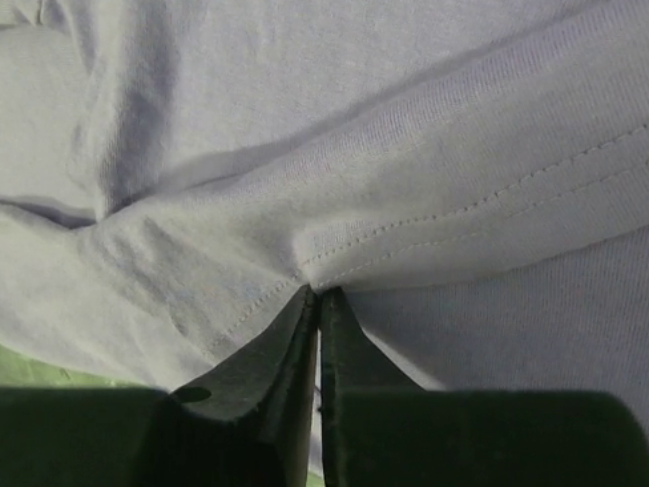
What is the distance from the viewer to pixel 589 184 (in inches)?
3.82

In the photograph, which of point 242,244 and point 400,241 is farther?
point 242,244

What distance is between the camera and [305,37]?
12.3cm

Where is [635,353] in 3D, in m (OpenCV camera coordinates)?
(0.065, 0.023, 0.107)

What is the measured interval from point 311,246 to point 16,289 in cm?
18.1

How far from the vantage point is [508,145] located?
0.101m

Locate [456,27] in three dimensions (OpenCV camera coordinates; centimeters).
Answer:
(2.7, -4.4, 10.5)

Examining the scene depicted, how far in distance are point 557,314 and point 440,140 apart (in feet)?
0.152

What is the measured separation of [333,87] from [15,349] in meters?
0.227

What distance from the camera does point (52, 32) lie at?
16.8 centimetres

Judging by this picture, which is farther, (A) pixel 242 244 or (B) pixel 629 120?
(A) pixel 242 244

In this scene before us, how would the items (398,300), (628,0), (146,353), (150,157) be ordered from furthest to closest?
(146,353) → (150,157) → (398,300) → (628,0)

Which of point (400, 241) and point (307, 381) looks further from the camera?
point (400, 241)

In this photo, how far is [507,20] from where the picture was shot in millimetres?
99

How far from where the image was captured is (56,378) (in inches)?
11.47

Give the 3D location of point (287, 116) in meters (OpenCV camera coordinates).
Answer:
(-0.009, -0.033, 0.134)

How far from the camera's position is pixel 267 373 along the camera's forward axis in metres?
0.086

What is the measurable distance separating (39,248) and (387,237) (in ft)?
0.549

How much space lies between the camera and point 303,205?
0.132 metres

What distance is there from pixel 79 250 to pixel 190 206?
7.5 cm

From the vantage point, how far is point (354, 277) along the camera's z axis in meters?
0.135

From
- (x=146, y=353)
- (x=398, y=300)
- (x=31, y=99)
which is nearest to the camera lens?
(x=398, y=300)

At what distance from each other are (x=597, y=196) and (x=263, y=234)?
0.084m
